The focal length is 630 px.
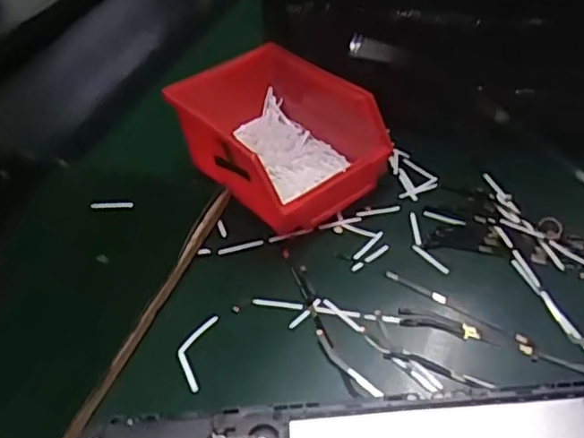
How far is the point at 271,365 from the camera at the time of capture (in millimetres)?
369

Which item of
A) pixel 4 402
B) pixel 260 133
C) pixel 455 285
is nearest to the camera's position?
pixel 4 402

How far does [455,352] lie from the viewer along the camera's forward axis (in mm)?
364

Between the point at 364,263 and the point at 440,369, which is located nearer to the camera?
the point at 440,369

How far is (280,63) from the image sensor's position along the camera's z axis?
49.9cm

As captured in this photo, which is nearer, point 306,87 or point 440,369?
point 440,369

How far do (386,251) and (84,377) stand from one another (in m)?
0.204

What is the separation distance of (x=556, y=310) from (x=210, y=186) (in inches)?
10.24

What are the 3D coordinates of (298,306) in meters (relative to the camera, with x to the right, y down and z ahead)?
(0.004, 0.055, 0.397)

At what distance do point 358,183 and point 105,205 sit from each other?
0.187 meters

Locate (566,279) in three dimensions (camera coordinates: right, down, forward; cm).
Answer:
(17.6, 3.9, 40.2)

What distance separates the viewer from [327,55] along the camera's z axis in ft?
1.639

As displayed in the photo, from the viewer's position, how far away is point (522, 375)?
0.350 m

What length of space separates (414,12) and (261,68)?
134 millimetres

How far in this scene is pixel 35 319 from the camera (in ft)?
1.310

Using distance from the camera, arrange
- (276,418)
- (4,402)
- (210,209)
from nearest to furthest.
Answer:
(276,418)
(4,402)
(210,209)

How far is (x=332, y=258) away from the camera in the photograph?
1.388ft

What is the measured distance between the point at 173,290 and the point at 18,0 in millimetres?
1195

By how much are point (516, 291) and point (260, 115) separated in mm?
264

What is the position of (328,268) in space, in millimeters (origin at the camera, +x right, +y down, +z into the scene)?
(24, 32, 416)

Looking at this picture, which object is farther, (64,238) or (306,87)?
(306,87)

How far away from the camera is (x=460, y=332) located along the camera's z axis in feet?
1.230

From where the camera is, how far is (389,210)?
1.503 ft
